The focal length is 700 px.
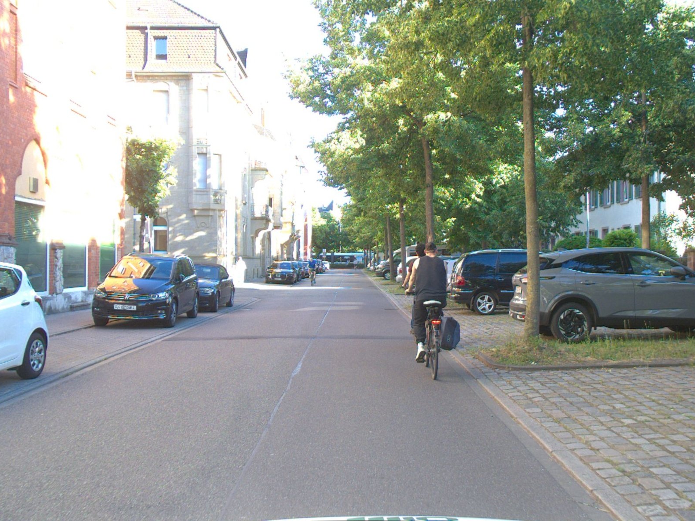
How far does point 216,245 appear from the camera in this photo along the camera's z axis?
41311 millimetres

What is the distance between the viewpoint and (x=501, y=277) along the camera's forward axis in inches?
766

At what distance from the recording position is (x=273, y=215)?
206 ft

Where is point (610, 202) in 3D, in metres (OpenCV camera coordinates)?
(16.34, -3.46, 43.19)

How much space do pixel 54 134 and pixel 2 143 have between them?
3.26m

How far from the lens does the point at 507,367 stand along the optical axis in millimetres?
9570

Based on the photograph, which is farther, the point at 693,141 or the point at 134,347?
the point at 693,141

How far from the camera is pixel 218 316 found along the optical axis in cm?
1997

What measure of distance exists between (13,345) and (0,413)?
61.6 inches

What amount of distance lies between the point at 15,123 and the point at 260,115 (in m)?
41.9

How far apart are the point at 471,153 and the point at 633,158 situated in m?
4.63

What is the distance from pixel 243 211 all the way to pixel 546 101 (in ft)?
127

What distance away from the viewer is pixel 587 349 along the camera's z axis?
10.3 metres

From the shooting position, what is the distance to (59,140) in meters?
19.2

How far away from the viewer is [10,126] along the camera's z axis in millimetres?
16327

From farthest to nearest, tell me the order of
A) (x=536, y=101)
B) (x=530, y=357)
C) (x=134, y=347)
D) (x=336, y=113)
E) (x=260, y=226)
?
(x=260, y=226)
(x=336, y=113)
(x=134, y=347)
(x=536, y=101)
(x=530, y=357)

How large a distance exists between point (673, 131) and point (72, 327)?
16348mm

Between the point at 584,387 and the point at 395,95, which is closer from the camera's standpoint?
the point at 584,387

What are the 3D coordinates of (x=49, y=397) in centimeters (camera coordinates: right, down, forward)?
(-339, 148, 808)

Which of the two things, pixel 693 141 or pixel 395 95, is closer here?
pixel 395 95

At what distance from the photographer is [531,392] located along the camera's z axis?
309 inches

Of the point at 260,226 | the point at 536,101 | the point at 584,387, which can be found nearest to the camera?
the point at 584,387

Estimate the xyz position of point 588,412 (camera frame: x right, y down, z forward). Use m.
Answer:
(2.32, 1.39, 6.71)
